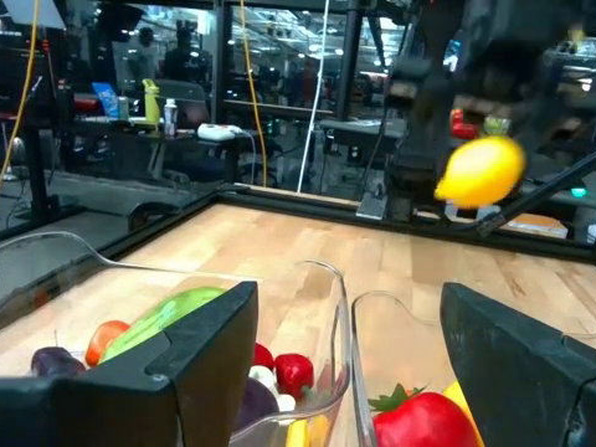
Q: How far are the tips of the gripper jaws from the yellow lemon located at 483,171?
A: 27.4 cm
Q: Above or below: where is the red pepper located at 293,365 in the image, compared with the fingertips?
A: below
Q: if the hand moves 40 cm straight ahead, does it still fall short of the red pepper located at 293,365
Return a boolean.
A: false
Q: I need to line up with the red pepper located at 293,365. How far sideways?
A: 3.0 cm left
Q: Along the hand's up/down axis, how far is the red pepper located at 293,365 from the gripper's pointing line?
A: 15.8 cm down
